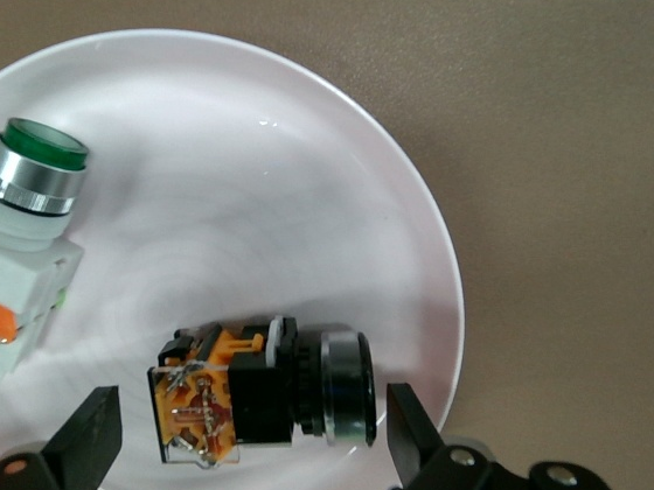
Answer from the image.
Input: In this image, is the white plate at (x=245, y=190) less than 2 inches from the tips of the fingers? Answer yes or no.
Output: no
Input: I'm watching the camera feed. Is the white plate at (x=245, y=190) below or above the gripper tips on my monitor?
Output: above
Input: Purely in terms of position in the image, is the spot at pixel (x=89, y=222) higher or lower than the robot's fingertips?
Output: higher
